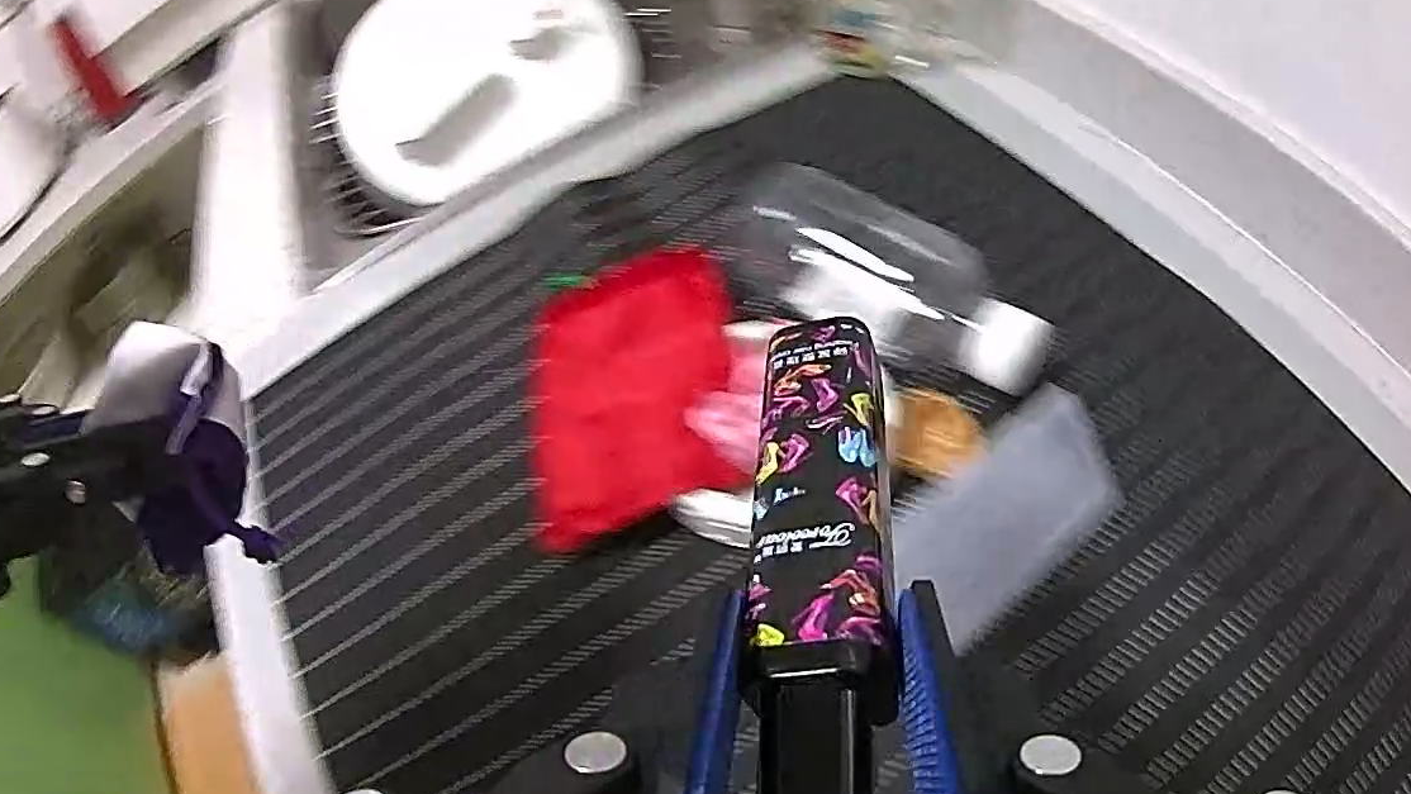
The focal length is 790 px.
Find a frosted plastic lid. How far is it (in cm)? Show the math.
Pixel: (1007, 342)
Endpoints: (987, 383), (1023, 310)
Apparent size = sqrt((1023 - 987)^2 + (383 - 310)^2) = 81 px
Real size ≈ 3.1 cm
Distance = focal length * real size / apparent size = 790 * 3.1 / 81 = 30.2 cm
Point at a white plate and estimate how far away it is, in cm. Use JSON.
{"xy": [480, 61], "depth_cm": 47.5}
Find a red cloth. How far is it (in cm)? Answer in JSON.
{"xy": [627, 347], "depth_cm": 32.1}
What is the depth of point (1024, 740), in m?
0.078
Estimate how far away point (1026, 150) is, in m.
0.402
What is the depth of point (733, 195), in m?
0.399
